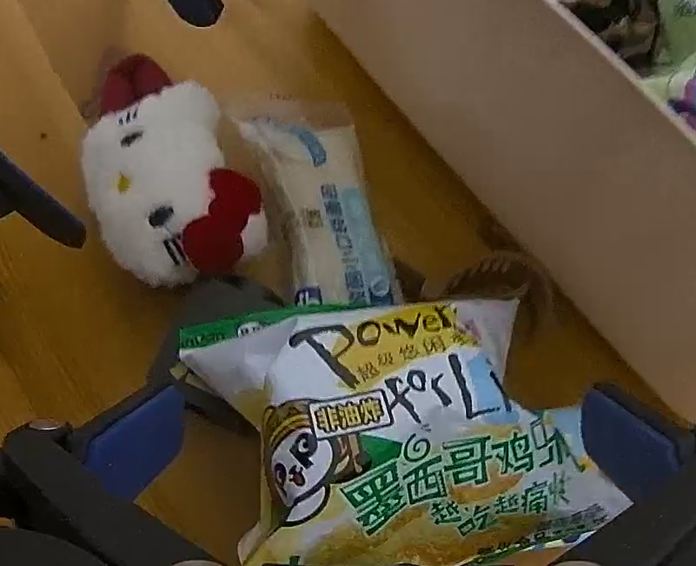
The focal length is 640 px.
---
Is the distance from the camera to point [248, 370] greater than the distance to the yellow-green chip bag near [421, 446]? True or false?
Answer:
true
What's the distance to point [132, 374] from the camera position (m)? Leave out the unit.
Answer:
0.223
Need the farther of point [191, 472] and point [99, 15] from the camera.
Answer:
point [99, 15]
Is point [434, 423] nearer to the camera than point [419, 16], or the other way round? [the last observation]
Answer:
point [434, 423]
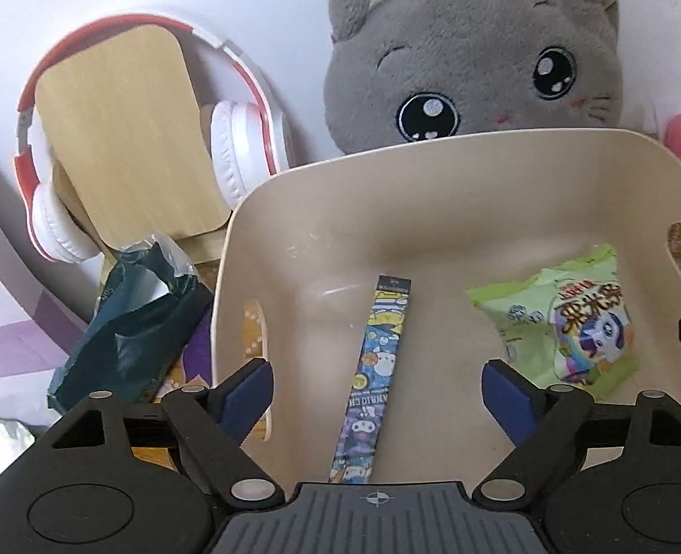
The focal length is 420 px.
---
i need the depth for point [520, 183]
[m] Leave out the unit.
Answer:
0.265
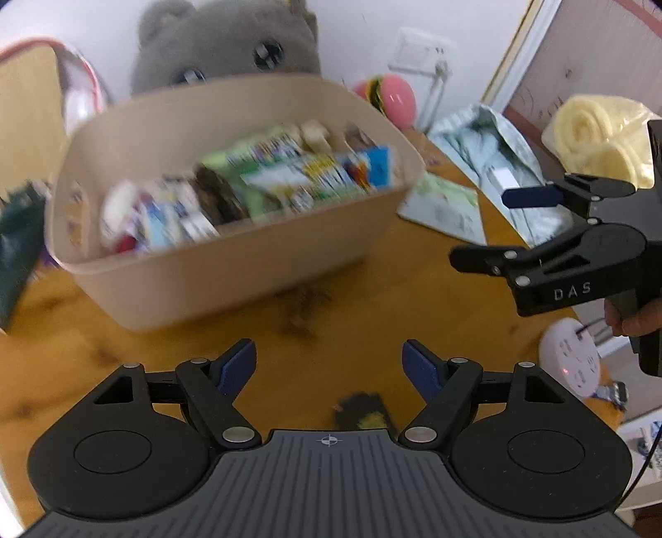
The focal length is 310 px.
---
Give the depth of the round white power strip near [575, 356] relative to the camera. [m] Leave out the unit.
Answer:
0.286
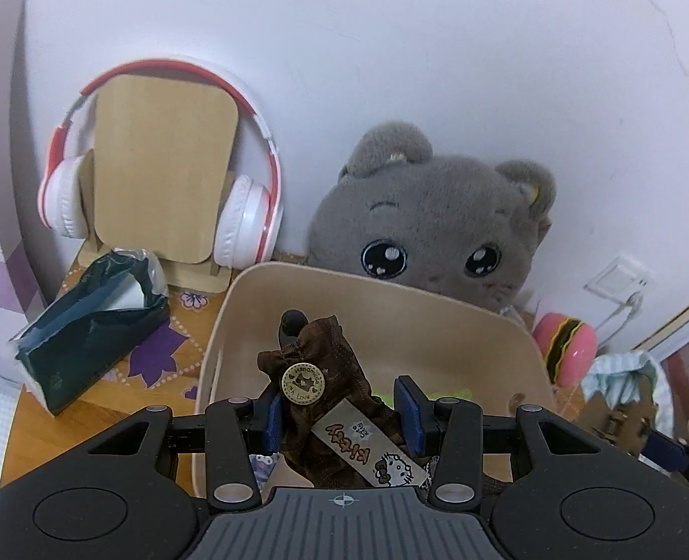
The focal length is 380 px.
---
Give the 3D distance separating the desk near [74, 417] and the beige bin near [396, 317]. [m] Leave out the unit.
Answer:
0.312
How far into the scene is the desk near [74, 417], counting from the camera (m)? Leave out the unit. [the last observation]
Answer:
0.256
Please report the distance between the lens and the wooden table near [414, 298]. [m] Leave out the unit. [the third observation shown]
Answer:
0.318
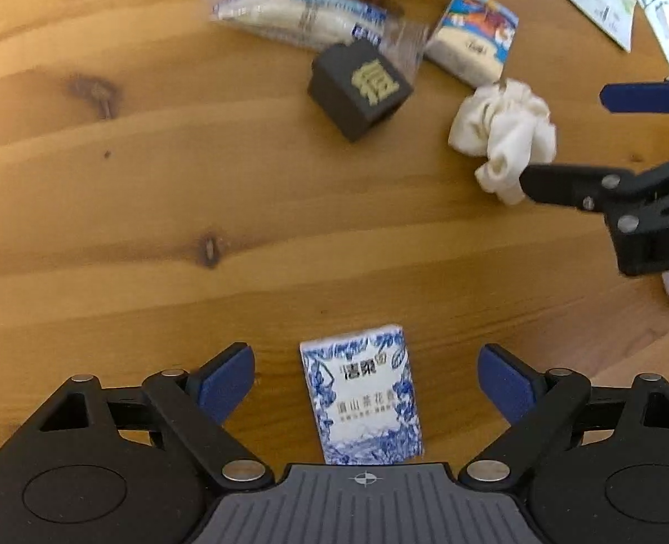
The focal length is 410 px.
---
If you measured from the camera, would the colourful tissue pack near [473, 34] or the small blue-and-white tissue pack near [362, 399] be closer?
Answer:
small blue-and-white tissue pack
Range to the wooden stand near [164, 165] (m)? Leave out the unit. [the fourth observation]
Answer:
0.300
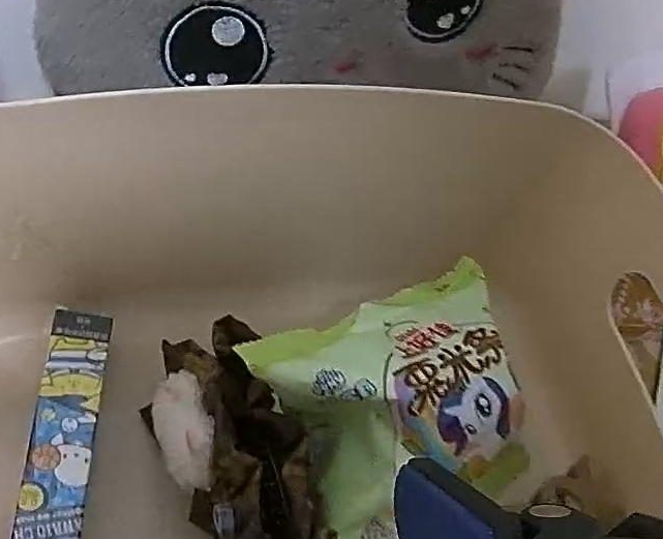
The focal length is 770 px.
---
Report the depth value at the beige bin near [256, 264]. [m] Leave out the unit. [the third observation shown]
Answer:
0.212
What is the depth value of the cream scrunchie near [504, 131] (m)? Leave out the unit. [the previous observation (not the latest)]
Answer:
0.191
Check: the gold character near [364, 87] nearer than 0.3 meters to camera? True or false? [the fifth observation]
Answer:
true
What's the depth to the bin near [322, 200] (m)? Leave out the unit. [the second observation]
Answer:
0.264
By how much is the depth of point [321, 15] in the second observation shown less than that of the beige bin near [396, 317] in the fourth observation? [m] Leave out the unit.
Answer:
0.064
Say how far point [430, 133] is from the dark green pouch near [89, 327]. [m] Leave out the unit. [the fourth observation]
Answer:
0.349
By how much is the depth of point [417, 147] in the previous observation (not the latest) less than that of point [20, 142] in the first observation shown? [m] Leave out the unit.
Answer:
0.034
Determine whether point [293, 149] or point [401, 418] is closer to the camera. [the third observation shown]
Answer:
point [401, 418]
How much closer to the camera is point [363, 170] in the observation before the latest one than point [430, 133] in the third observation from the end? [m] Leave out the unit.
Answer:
0.120
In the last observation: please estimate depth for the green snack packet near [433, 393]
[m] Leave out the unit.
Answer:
0.258
